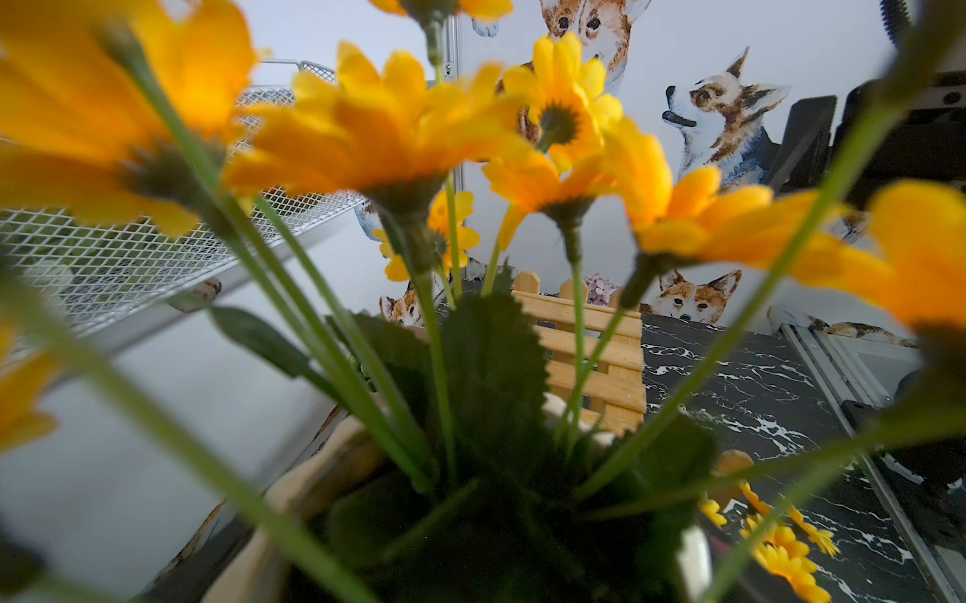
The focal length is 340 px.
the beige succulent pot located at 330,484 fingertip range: 0.04 meters
